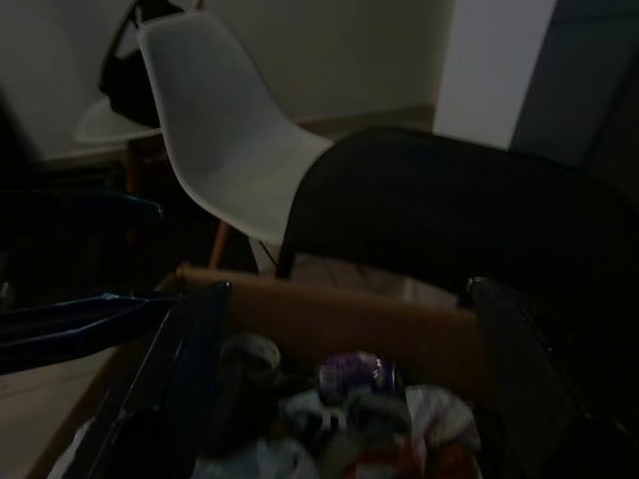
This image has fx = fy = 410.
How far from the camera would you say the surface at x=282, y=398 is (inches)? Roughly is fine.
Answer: 15in
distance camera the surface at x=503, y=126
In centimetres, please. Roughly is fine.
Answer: 47cm
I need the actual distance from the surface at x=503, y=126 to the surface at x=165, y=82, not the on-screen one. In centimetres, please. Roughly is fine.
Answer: 76cm
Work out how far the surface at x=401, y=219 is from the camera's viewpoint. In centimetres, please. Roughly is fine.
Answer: 46cm
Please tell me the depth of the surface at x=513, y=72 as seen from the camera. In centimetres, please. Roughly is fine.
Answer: 44cm
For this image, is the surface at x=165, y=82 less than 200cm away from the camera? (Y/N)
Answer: Y
